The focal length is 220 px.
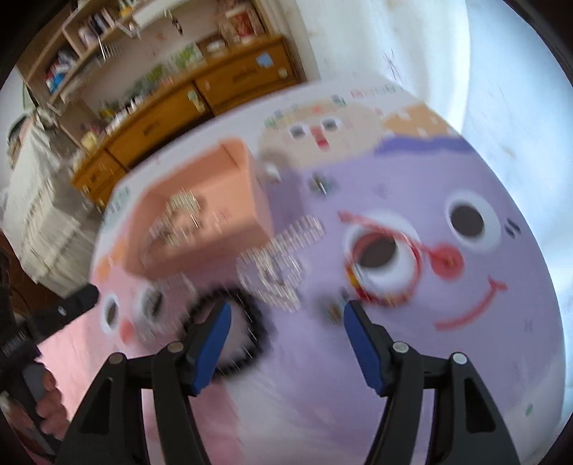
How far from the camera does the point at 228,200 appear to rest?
0.247m

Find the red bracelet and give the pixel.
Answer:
(412,283)

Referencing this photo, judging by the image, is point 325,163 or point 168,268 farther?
point 325,163

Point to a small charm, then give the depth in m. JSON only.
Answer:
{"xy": [335, 311], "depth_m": 0.162}

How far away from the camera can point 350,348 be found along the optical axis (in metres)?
0.146

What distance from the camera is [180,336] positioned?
19.1 centimetres

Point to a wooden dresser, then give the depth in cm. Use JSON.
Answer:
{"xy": [161, 125], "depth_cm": 65.9}

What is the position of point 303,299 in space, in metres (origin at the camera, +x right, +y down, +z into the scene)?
(0.013, 0.043, 0.174)

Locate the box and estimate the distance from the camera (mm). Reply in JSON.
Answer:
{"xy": [215, 250], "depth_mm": 190}

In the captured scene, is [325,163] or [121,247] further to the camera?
[121,247]

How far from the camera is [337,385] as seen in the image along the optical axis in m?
0.136

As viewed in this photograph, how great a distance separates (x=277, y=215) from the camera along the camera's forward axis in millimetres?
217

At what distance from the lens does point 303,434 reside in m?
0.124

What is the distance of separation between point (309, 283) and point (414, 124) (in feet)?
0.807

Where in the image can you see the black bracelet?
(260, 322)

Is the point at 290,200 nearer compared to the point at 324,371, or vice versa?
the point at 324,371

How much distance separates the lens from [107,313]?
245 mm

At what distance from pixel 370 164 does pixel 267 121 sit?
0.625 ft

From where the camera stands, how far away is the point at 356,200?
0.198 metres

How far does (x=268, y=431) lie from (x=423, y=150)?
0.320 m

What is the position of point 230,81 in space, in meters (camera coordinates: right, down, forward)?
(-0.198, -0.580, 0.589)

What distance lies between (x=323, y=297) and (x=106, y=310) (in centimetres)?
33.3
